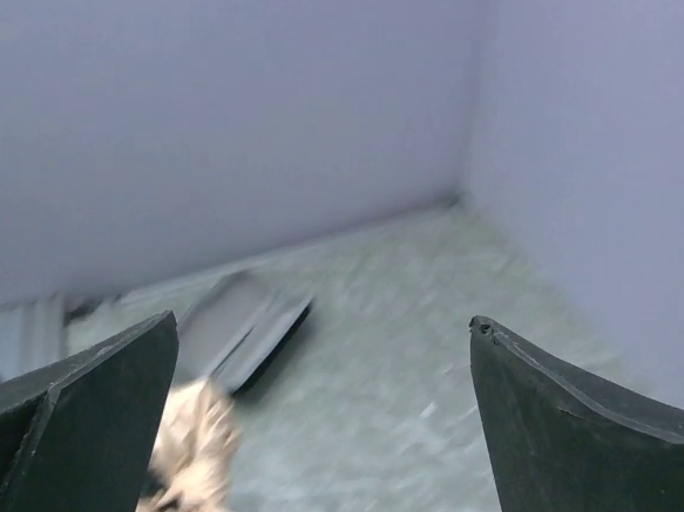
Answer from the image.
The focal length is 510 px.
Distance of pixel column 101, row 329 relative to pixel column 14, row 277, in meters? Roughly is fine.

Around 0.15 meters, point to point.

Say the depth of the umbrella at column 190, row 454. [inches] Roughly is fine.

16 inches, roughly.

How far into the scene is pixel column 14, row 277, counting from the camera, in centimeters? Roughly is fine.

Pixel column 14, row 277 sits about 74 centimeters away.

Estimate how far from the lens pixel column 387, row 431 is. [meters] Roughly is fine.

0.61 meters.

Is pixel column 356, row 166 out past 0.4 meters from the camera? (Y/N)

Y

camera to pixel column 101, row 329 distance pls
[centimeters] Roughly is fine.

Estimated at 76 centimeters.

